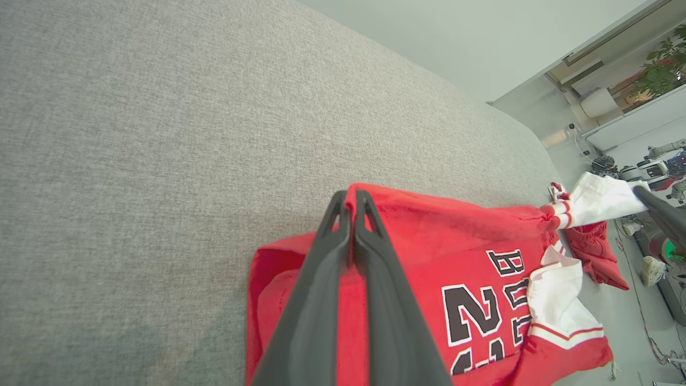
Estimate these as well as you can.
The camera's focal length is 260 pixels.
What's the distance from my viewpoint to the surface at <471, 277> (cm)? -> 23.0 centimeters.
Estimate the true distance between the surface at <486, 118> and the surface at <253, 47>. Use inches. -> 15.4 inches.
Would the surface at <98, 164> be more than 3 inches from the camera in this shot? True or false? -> True.
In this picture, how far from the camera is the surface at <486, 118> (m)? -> 0.438 meters.
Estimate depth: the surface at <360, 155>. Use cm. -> 21.4 centimeters.
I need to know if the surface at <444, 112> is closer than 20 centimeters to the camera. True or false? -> False.
